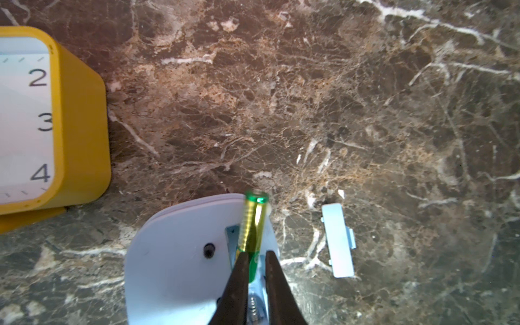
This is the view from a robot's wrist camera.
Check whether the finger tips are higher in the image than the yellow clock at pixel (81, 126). No.
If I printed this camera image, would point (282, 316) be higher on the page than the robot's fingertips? No.
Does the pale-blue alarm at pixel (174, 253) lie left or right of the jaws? Left, no doubt.
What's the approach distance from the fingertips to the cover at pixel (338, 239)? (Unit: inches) Close to 1.9 inches.
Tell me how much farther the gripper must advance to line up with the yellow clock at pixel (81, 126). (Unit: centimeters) I'd say 4.8 centimeters.
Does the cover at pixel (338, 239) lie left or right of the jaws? It's right for the cover at pixel (338, 239).
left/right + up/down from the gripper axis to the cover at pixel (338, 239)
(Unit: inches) To center the cover at pixel (338, 239) on the tool axis, the gripper moves 2.8 inches right and 1.7 inches down.
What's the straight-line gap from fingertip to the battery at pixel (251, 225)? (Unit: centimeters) Close to 1.7 centimeters.
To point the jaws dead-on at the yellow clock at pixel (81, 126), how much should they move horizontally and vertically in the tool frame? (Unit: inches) The gripper should go 4.3 inches left and 2.1 inches up.
